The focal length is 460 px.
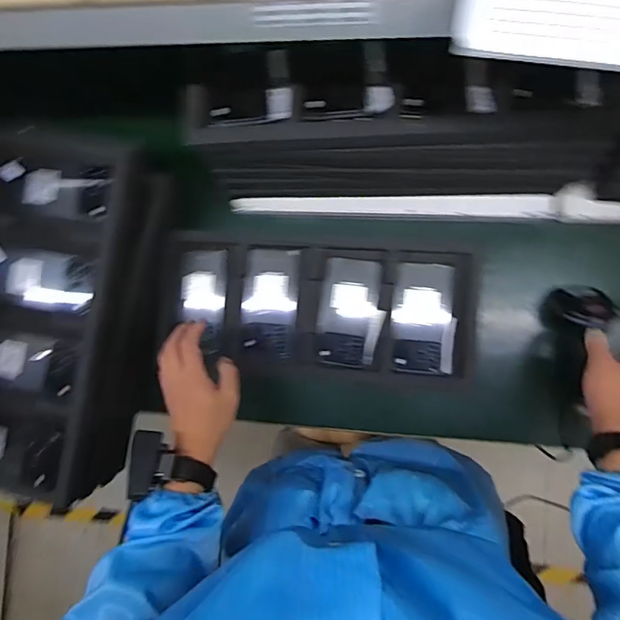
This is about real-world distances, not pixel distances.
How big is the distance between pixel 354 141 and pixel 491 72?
0.157 meters

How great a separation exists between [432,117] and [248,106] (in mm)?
204

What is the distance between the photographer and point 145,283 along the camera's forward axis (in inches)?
26.31

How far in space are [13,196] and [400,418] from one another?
653 millimetres

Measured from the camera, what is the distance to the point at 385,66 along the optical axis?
0.513 m

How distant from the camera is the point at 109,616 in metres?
0.393

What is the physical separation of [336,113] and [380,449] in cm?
49.8

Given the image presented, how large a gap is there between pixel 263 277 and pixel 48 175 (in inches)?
12.37

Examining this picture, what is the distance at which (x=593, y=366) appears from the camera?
53.5 centimetres

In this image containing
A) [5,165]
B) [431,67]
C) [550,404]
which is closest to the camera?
[431,67]

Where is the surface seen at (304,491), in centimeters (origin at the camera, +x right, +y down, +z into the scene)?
(-0.6, 21.4, 54.3)

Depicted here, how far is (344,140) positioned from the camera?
0.507 metres

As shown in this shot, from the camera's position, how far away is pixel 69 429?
586 mm

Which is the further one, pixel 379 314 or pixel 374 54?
pixel 379 314

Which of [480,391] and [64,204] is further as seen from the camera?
[480,391]

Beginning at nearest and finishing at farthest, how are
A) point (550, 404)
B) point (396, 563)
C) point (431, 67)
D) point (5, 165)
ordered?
point (396, 563) < point (431, 67) < point (5, 165) < point (550, 404)

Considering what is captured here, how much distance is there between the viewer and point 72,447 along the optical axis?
592 mm

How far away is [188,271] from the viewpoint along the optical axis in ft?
2.268

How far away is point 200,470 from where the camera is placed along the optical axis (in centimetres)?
51.1

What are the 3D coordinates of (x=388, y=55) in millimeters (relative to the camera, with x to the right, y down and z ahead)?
(86, -281, 510)

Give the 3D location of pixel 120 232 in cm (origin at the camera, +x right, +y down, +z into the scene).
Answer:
(-24.5, -10.0, 59.6)

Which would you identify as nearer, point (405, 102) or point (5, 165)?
point (405, 102)

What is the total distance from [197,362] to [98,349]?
0.545ft
